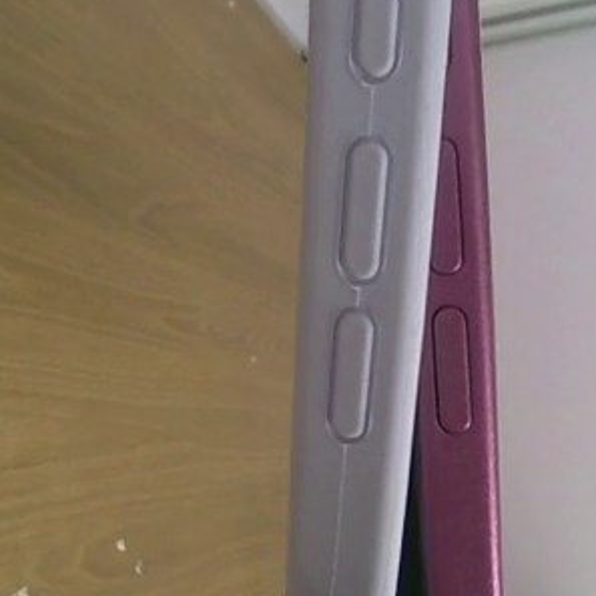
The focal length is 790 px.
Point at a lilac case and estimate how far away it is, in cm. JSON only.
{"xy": [352, 324], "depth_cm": 6.8}
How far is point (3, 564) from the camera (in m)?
0.347
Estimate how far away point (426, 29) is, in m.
0.062
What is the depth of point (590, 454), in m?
0.741
